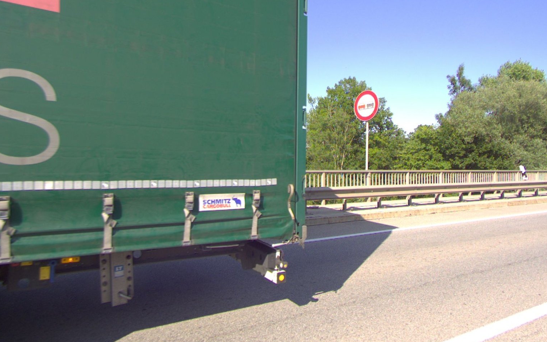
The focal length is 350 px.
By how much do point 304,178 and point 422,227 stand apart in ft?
18.5

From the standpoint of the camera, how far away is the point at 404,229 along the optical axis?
25.1 ft

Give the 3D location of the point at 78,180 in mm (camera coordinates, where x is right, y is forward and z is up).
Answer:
(-1224, 2199, -60)

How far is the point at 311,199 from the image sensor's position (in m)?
3.27

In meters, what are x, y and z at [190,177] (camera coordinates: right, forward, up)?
(-0.63, 2.69, -0.05)

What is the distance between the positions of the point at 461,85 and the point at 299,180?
54946mm

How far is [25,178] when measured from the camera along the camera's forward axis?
2.05 metres

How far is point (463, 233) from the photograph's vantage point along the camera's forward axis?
736 centimetres

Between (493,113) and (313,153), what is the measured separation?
152ft

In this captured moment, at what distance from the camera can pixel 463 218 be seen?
9.26m

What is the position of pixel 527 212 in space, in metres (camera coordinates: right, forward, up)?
(7.30, 10.44, -1.14)

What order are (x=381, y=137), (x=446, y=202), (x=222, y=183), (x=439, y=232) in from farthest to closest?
(x=381, y=137) → (x=446, y=202) → (x=439, y=232) → (x=222, y=183)

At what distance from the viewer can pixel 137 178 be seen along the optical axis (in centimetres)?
241

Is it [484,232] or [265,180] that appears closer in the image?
[265,180]

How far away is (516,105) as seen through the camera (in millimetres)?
40406

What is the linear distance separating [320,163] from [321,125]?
0.34 metres

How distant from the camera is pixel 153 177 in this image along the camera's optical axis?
97.9 inches

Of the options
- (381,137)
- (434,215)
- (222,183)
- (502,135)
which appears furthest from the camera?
(381,137)

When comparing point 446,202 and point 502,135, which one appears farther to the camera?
point 502,135

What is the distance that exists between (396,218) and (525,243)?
9.10 ft

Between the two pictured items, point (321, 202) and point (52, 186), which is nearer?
point (52, 186)

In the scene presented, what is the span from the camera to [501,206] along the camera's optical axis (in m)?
11.7

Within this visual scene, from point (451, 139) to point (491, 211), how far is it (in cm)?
3287
